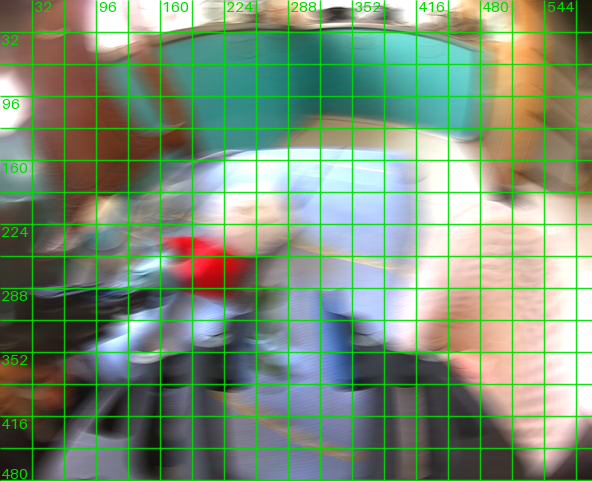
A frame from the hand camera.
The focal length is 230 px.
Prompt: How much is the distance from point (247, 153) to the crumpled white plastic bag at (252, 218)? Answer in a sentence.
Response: I get 10.2 inches.

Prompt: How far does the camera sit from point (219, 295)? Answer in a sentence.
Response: It's 6.7 inches away.

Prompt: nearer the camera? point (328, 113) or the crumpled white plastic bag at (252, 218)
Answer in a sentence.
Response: The nearer one is the crumpled white plastic bag at (252, 218).

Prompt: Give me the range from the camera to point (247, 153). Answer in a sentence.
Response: Point (247, 153) sits about 15.7 inches away.

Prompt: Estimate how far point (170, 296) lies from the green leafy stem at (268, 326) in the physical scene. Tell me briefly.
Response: approx 4.5 inches

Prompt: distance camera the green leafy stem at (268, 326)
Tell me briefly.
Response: Approximately 6.8 inches.

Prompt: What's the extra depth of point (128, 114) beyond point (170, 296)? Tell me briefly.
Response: By about 2.2 inches.

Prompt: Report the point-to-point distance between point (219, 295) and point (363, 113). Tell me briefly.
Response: roughly 67.0 inches

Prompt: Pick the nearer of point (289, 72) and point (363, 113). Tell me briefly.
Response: point (289, 72)

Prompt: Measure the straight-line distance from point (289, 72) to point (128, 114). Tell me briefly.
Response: Straight line: 48.6 inches.

